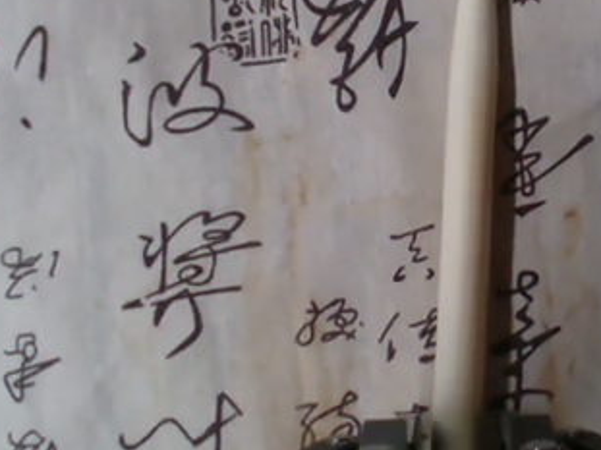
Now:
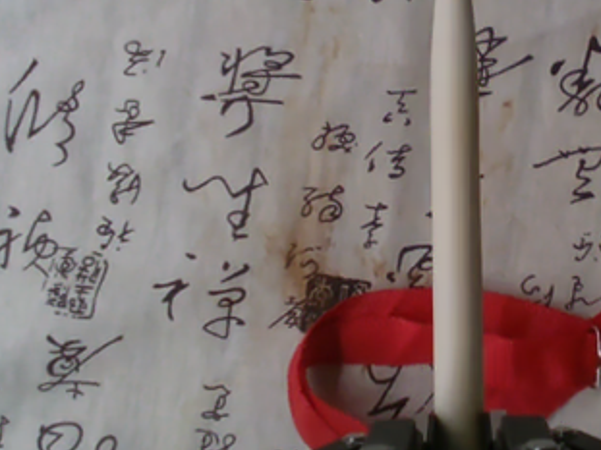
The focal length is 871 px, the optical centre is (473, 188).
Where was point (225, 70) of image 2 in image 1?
[148, 259]
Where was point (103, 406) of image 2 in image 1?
out of view
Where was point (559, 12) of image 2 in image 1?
out of view
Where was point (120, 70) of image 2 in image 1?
[0, 294]
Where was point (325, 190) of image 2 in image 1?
[330, 403]
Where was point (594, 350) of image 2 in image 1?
out of view
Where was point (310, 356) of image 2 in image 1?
out of view
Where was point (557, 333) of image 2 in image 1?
out of view
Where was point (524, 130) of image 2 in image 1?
out of view
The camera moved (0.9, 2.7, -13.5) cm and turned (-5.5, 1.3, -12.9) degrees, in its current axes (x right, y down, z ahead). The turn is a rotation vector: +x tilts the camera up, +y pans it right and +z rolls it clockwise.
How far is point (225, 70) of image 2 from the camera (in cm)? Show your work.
In image 1: (148, 259)
Lens distortion: small
With the camera's turn undone = (148, 259) rotated by (5.5, -1.3, 12.9) degrees = (127, 99)
Parallax in x = 127 - 225 = -98 px
Pixels from centre = 127 - 473 = -346 px
Depth = (focal length × move right - pixels from centre × move ahead) / parallax = (871 × 0.9 - (-346) × (-13.5)) / (-98) = (783.9 - 4671) / (-98) = -3887.1 / (-98) = 39.7 cm
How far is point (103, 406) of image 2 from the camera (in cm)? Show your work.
In image 1: out of view, so can't triangulate
Estimated depth ≈ 41.5 cm
